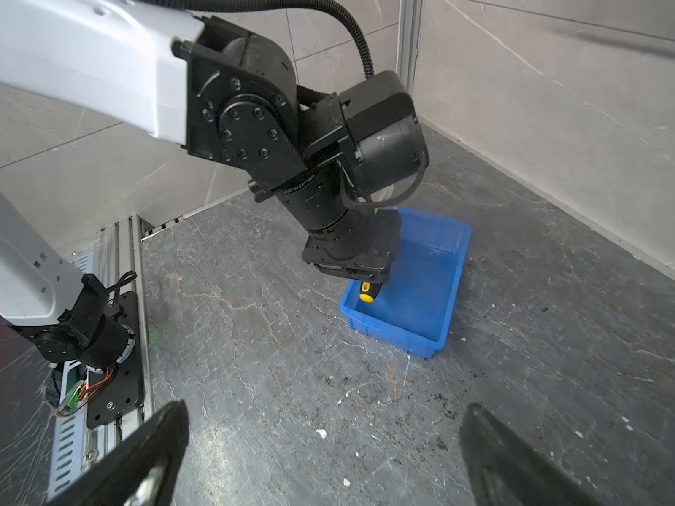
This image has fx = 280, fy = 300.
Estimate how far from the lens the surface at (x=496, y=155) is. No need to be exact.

Approx. 612 millimeters

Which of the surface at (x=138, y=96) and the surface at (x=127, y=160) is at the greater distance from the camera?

The surface at (x=127, y=160)

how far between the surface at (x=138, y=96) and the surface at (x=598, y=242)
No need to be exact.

Approx. 603 millimeters

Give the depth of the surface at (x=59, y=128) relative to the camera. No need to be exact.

Approx. 486 millimeters

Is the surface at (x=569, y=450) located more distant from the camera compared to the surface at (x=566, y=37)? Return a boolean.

False

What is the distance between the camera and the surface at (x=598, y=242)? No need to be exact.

Approx. 460 millimeters

